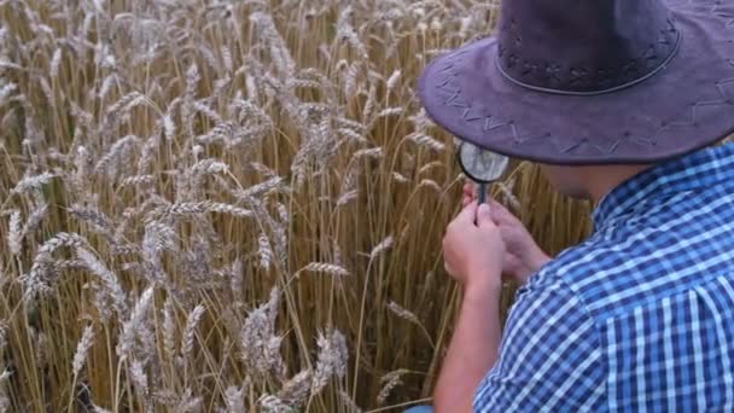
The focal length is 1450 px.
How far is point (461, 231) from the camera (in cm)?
192.0
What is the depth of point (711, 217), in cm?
159.8
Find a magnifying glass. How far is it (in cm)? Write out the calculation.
Pixel: (482, 167)
Opposite edges: (466, 143), (490, 182)
Span in the image = √((490 − 466)² + (182 − 143)²) = 46 px
Real span ≈ 6.5 cm
Depth = focal length × real span ÷ span in the image = 1450 × 6.5 ÷ 46 = 204.9 cm
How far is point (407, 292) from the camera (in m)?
2.364
